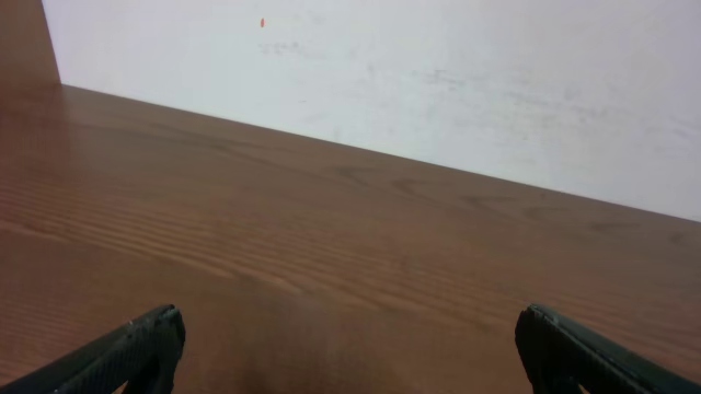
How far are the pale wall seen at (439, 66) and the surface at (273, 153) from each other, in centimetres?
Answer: 28.6cm
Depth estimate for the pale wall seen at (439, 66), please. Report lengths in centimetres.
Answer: 53.9cm
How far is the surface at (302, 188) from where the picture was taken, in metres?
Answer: 0.473m
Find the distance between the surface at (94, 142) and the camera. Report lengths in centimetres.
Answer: 47.3cm
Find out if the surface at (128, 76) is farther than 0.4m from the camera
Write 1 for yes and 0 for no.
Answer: 1
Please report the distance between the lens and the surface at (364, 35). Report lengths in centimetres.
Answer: 52.9cm
